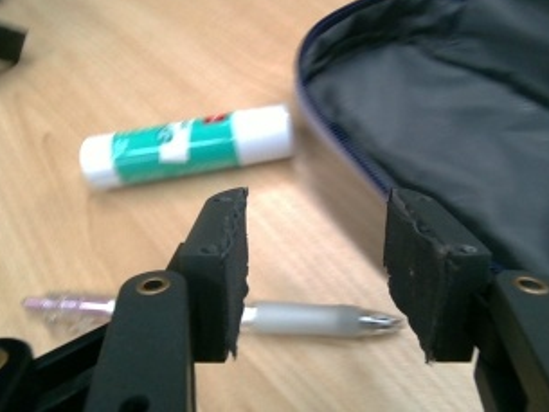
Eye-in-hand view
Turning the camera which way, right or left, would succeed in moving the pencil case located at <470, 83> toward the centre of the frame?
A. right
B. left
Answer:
A
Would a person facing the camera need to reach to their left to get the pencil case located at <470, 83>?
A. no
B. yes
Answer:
B
